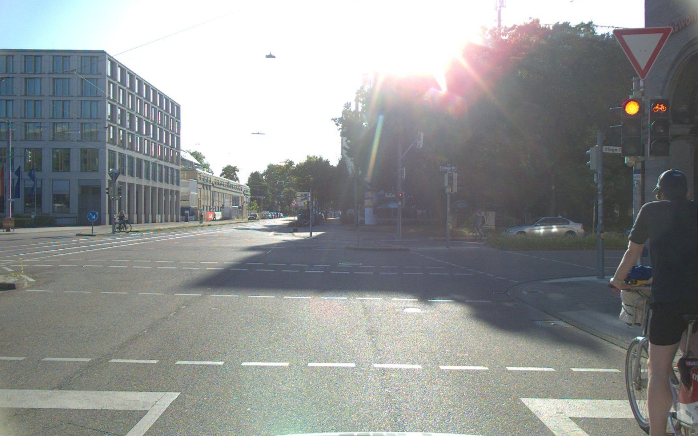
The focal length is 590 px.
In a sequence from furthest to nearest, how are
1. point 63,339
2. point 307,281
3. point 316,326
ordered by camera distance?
1. point 307,281
2. point 316,326
3. point 63,339

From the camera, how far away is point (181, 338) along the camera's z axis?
7.37 m

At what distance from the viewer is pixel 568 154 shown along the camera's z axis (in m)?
43.6

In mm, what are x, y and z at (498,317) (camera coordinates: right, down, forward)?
(2362, 1613, 9672)

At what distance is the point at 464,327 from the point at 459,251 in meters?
15.2

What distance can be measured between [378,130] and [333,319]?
41180mm

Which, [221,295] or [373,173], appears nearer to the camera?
[221,295]

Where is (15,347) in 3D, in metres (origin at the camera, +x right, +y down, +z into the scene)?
(-3.91, 1.46, 6.76)

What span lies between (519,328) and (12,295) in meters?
8.87

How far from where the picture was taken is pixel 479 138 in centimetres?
4234

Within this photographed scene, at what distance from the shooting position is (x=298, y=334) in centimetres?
753

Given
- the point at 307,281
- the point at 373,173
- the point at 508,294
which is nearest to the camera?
the point at 508,294

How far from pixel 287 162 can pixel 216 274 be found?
6443 cm

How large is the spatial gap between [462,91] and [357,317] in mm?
36228

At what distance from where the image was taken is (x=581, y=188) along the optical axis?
41.4 m

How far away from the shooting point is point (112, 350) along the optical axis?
6694 mm

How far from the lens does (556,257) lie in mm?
21103

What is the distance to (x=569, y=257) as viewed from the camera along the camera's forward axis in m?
20.9

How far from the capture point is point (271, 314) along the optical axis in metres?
9.29

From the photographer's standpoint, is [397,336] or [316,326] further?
[316,326]

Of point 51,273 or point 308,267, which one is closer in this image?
point 51,273

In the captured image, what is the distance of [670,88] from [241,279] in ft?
35.5

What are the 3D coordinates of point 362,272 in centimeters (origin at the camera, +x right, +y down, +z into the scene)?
(22, 154, 1642)
